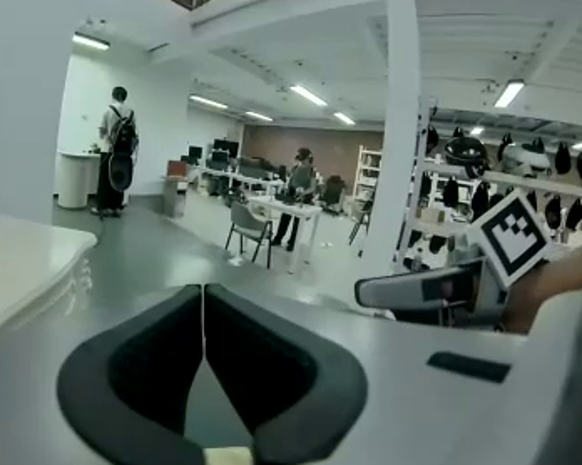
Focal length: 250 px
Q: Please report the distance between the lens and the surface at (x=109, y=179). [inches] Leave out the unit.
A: 94.2
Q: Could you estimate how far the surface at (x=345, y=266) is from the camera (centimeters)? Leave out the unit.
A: 369.4
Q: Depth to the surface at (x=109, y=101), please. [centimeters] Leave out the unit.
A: 267.3
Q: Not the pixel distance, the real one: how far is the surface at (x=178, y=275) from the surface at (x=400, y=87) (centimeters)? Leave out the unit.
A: 220.1
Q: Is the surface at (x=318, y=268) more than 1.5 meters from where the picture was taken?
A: Yes.
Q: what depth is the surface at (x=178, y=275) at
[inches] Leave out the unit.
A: 78.2
